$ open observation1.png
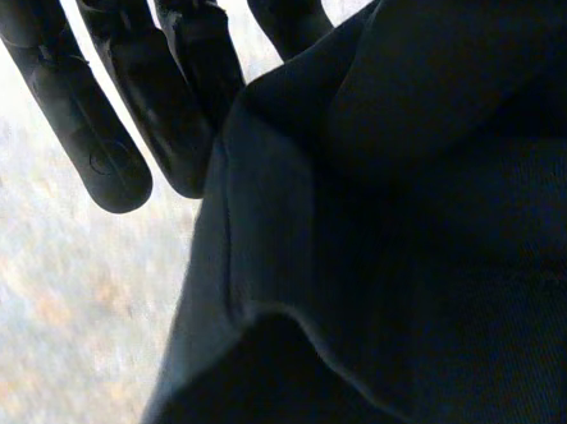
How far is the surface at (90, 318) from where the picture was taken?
525 millimetres
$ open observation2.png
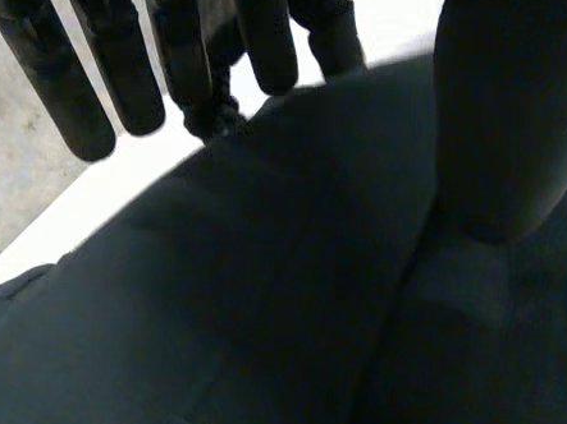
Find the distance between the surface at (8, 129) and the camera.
705 millimetres
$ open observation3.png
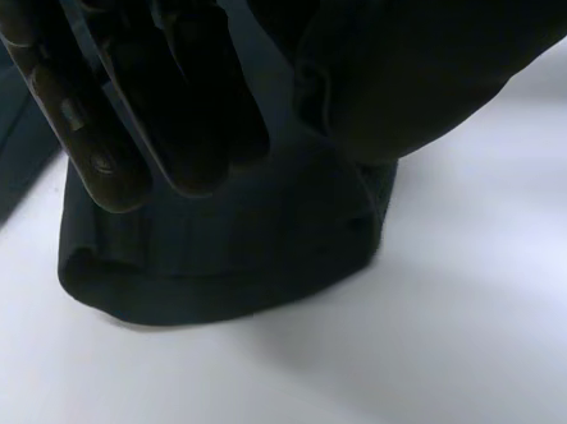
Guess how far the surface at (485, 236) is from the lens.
199 millimetres
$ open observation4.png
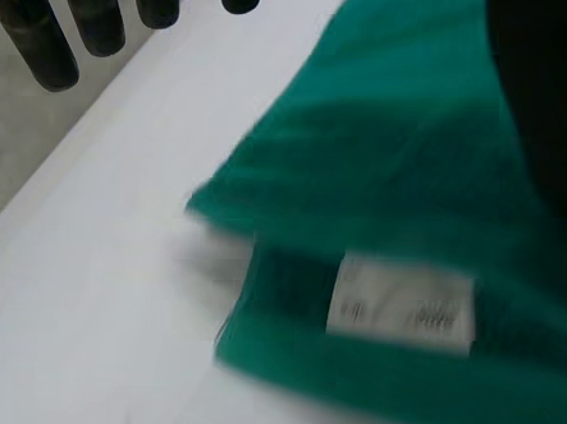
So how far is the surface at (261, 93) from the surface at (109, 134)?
233 millimetres
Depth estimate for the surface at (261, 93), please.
303 millimetres
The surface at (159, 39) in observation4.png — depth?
632 millimetres
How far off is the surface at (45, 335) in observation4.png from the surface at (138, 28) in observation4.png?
521 millimetres
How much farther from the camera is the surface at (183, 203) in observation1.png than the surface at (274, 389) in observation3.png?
349 millimetres
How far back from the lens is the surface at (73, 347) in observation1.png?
519 millimetres
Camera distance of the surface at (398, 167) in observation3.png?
223 millimetres
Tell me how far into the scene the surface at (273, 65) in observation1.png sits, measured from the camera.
596 millimetres
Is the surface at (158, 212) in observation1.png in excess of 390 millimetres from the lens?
yes
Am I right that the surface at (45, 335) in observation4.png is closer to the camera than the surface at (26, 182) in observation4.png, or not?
yes
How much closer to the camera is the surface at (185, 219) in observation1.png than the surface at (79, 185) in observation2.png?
152 millimetres
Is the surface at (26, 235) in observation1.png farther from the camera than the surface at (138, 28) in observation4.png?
no
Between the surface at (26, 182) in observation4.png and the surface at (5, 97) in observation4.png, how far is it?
108 millimetres
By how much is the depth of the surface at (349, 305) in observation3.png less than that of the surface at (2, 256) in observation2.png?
444 millimetres
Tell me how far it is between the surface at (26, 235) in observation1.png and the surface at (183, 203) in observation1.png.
174 millimetres
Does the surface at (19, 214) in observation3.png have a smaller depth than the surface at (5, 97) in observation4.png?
yes
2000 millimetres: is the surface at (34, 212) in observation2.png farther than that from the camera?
no
